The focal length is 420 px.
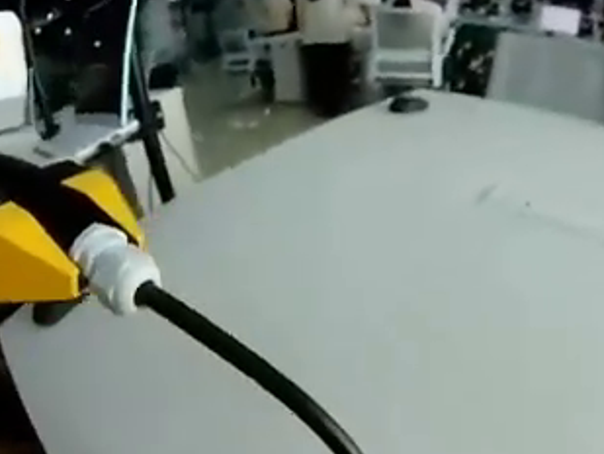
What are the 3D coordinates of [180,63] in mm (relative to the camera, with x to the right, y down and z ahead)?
(-1552, -2061, 4745)

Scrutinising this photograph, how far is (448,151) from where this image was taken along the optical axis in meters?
0.708

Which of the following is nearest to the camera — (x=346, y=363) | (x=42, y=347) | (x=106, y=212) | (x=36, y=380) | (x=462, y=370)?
(x=106, y=212)

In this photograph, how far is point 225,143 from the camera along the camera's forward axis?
3354 millimetres

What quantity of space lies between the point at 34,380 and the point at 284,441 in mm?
307

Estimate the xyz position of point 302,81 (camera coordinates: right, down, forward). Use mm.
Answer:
(-41, -1433, 3896)

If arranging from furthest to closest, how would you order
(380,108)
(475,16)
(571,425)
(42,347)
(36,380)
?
(475,16), (380,108), (42,347), (36,380), (571,425)

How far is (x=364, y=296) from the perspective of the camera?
1.300 ft

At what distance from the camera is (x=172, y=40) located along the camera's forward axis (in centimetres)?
457.4

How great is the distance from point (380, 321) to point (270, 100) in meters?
4.337

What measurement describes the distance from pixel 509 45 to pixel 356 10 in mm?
2704

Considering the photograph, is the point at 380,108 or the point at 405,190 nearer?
the point at 405,190

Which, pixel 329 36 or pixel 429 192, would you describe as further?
pixel 329 36

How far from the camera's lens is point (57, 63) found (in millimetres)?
3339

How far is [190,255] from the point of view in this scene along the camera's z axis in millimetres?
522

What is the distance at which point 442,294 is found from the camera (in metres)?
0.379

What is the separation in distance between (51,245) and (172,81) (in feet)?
17.071

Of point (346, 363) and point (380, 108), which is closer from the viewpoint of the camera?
point (346, 363)

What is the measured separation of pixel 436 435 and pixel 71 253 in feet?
0.834

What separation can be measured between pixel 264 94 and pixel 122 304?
15.119 feet

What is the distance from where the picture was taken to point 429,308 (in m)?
0.367

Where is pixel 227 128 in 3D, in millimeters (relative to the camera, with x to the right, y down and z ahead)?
(-712, -938, 3795)

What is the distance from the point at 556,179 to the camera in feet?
1.892
